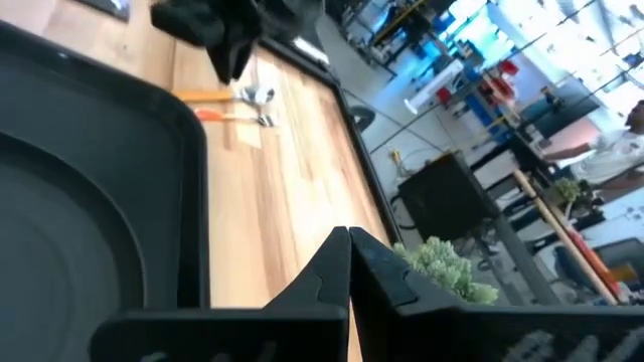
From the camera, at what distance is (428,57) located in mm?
4738

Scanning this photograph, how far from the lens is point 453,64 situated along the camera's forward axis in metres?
4.405

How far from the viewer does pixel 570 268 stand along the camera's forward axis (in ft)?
8.650

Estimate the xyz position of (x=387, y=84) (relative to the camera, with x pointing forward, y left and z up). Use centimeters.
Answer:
(474.6, -100.8, 143.8)

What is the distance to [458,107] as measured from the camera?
4.884m

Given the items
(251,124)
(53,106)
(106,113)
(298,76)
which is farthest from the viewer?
(298,76)

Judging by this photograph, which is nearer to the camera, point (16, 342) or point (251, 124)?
point (16, 342)

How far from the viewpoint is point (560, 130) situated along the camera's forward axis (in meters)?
2.624

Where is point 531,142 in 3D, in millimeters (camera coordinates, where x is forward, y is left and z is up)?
(2768, -1821, 354)

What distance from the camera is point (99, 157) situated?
0.309 meters

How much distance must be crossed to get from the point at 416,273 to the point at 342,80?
11.947ft

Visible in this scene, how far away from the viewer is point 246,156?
0.460 meters

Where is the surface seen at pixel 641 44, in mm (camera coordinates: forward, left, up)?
(3501, -3473, 1496)

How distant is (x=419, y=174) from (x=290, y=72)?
82.73 inches

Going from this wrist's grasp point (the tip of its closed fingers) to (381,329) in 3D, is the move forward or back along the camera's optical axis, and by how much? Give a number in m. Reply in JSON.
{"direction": "back", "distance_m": 0.040}

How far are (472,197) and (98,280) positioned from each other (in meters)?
2.418

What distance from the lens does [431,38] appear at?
4.608m

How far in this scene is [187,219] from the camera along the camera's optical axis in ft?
1.069

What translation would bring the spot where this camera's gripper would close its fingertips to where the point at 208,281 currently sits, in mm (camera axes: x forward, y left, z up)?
(184, 109, -69)

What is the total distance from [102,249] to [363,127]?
2.133ft

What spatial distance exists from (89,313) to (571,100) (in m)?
3.277

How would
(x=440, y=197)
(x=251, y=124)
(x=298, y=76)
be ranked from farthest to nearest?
(x=440, y=197)
(x=298, y=76)
(x=251, y=124)

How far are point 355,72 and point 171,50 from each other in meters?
3.780

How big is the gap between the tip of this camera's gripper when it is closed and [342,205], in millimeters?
447

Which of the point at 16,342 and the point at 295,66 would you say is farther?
the point at 295,66

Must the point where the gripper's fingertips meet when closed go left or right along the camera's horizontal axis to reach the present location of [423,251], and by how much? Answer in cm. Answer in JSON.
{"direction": "right", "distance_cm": 12.2}
